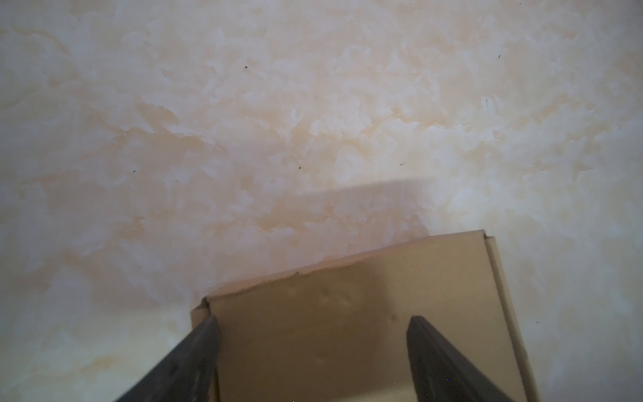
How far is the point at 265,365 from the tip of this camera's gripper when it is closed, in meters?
0.03

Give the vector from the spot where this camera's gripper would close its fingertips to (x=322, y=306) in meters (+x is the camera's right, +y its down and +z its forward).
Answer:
(0.005, -0.005, 0.011)

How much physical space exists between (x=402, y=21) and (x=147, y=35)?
0.660ft

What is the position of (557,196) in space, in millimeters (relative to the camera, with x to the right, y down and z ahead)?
(210, -3, 193)

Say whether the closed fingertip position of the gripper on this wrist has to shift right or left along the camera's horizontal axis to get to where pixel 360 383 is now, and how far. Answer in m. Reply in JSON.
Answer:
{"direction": "right", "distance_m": 0.022}

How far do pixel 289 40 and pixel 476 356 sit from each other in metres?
0.23

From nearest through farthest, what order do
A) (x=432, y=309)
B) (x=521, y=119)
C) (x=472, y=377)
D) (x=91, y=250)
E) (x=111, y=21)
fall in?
(x=472, y=377), (x=432, y=309), (x=91, y=250), (x=111, y=21), (x=521, y=119)

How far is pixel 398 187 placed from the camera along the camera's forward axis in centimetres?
17.3

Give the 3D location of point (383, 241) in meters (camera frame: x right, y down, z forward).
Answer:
(0.051, 0.028, 0.166)

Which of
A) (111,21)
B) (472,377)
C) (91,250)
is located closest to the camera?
(472,377)

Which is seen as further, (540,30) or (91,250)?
(540,30)

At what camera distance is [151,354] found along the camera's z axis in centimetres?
13.5

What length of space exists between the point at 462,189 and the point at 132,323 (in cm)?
24.6

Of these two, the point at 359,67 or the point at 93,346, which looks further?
the point at 359,67

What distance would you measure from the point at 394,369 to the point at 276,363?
0.180ft

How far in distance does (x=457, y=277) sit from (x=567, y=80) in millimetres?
240

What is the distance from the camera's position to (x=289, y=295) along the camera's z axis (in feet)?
0.34

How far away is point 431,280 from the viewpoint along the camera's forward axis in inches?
4.52

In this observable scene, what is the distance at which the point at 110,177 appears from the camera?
14.5cm

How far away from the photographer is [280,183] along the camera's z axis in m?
0.16

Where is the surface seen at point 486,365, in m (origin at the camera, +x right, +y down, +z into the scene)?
(0.087, 0.078, 0.113)

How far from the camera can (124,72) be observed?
155 mm

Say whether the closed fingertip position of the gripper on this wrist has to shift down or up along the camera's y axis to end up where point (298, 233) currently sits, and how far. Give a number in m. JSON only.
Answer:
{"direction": "up", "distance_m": 0.029}

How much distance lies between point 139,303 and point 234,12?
0.20m

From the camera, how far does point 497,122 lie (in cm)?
19.5

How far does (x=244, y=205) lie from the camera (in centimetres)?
15.5

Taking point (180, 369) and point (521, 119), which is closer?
point (180, 369)
